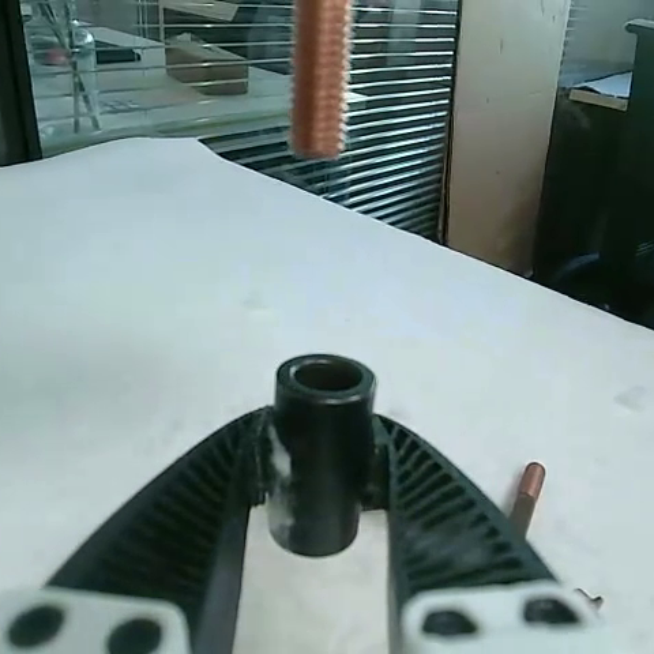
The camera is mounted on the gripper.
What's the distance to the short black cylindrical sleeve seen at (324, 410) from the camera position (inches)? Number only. 4.7
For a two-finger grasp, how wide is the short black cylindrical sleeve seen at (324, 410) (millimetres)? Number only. 21
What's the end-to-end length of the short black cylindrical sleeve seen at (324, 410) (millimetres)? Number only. 43
